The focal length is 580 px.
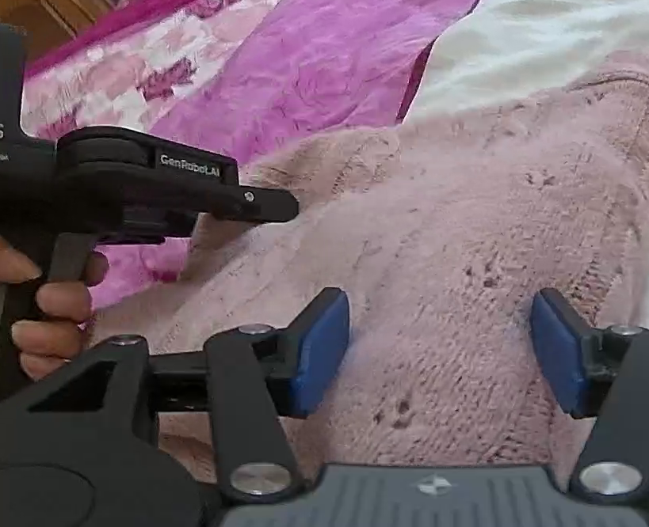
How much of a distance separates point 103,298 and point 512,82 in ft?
1.09

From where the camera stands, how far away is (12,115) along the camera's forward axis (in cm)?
21.9

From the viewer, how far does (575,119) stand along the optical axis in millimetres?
212

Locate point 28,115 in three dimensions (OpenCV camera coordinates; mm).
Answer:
(-420, -183, 732)

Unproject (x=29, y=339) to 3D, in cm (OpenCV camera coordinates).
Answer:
(-13.1, 3.7, 23.7)

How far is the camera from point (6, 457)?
0.204 ft

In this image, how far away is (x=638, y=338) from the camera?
87mm

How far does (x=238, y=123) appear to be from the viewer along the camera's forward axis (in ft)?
1.69

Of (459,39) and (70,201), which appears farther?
(459,39)

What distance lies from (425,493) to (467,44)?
16.53 inches

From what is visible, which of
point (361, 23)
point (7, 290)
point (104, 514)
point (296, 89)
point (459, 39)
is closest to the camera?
point (104, 514)

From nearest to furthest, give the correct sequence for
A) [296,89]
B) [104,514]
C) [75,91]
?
[104,514] < [296,89] < [75,91]

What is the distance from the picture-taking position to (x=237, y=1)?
927mm

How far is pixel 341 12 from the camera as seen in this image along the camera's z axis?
0.66 m

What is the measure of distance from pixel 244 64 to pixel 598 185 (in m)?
0.51

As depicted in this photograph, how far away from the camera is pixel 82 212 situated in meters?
0.24

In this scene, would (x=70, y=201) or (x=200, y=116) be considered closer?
(x=70, y=201)

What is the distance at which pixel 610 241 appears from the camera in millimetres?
160

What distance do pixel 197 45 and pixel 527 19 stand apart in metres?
0.55

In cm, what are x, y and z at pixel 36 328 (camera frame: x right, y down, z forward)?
(-12.8, 3.3, 24.0)

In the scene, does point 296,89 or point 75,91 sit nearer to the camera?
point 296,89

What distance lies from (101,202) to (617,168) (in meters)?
0.21

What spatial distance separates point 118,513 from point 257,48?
25.15 inches
